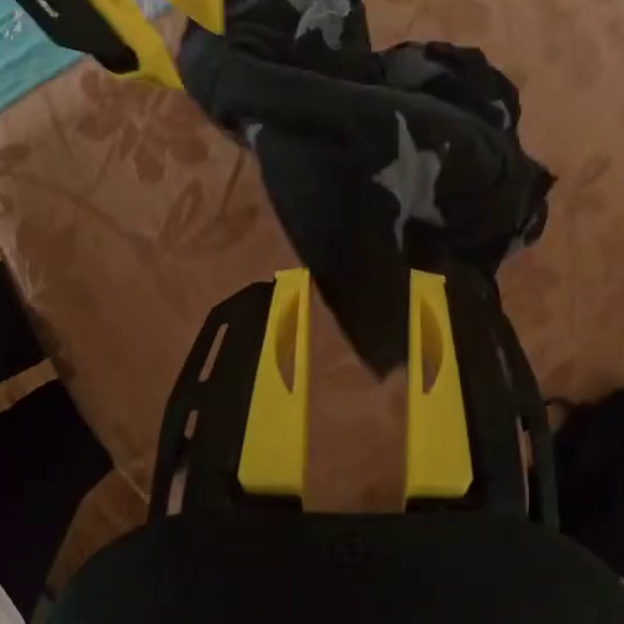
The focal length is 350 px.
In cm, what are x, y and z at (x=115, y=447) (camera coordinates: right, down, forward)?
(-21.2, 14.6, 32.8)

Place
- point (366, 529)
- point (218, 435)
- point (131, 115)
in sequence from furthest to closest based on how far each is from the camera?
point (131, 115)
point (218, 435)
point (366, 529)

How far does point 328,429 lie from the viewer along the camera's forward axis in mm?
343

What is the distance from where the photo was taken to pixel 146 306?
0.317 meters

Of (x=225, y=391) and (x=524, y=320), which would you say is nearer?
(x=225, y=391)

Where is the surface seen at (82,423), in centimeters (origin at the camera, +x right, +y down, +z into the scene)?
(-24.8, 12.3, 32.1)

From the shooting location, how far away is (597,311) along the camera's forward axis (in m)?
0.344

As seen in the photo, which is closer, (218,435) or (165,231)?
(218,435)

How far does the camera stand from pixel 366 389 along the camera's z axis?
1.120 feet

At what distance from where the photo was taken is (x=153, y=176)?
30.4 cm

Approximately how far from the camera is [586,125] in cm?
32.1

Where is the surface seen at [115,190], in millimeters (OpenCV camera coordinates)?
(-199, -116, 303)

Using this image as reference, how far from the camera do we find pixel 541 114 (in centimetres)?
31.9

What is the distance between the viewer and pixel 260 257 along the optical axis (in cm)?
31.5

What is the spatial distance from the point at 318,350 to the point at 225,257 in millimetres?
125

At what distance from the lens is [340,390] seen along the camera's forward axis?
34.0 centimetres

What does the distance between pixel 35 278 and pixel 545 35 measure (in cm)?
70.3

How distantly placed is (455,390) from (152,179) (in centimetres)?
33.2

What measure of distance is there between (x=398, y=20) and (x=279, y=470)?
0.446 m

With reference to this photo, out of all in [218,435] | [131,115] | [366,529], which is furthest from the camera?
[131,115]

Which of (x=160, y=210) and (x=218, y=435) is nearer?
(x=218, y=435)

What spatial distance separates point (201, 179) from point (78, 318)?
7.41 inches

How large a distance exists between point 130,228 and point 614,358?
602mm
